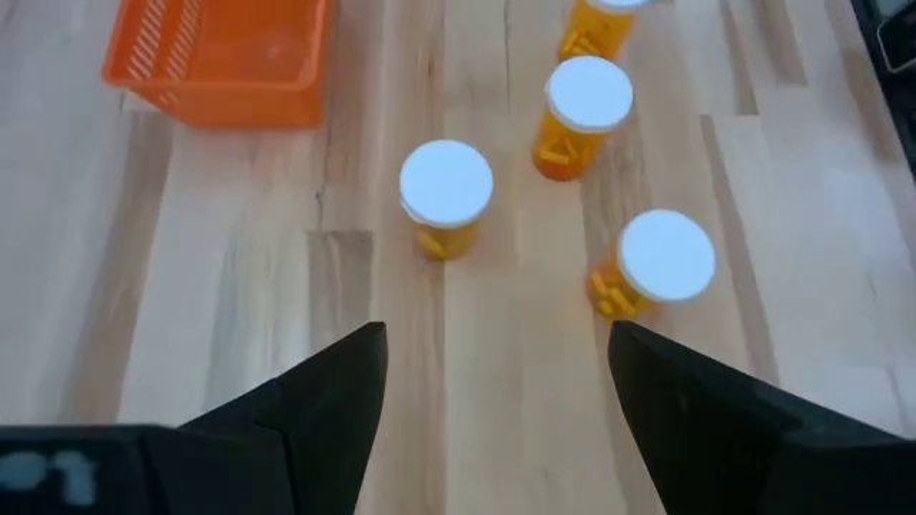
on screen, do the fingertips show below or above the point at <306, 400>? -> above
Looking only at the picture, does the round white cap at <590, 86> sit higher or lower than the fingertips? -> higher
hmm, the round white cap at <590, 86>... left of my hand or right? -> right
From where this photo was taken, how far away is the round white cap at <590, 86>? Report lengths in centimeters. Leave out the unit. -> 24.4
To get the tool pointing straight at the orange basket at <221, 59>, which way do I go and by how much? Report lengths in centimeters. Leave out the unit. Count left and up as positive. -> +17.5, +7.9
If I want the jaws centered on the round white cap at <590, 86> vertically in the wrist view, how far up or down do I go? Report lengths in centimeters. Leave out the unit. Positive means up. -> +5.9
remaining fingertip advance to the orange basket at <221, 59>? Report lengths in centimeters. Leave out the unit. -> 24.5
